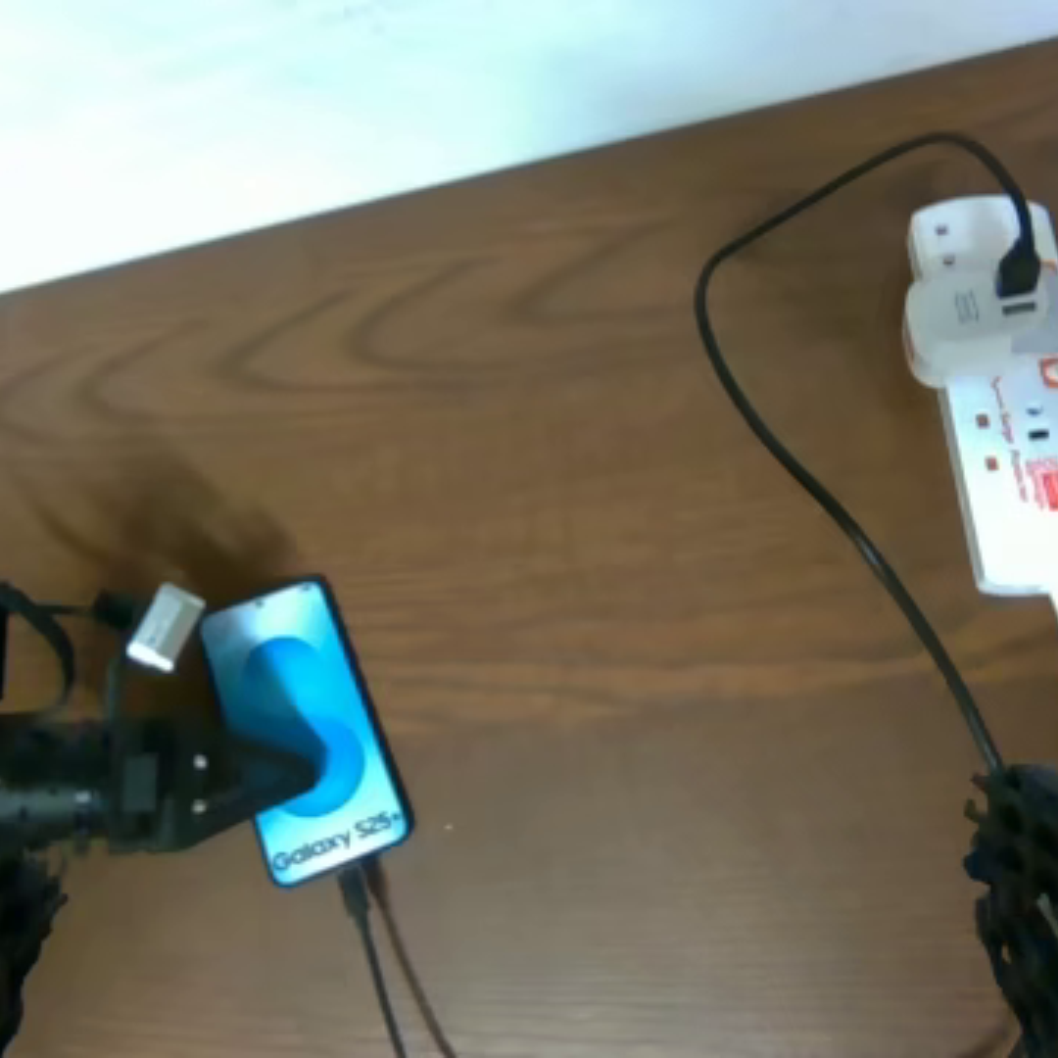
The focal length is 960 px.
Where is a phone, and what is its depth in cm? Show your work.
Pixel: (286, 674)
Opposite edges: (252, 600), (348, 863)
Apparent span = √((348 - 252)² + (863 - 600)²) = 280 px
Actual span ≈ 15.7 cm
Depth = focal length · actual span / apparent span = 960 · 15.7 / 280 = 53.8 cm
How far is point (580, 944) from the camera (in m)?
0.463
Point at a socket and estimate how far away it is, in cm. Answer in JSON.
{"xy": [1024, 424], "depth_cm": 45.1}
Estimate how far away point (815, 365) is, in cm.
51.7
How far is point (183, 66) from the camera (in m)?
0.527
